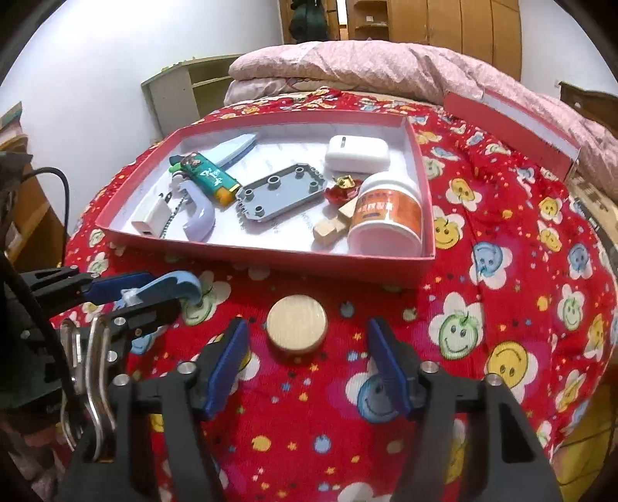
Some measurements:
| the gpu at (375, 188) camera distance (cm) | not in view |
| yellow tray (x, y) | yellow tray not found |
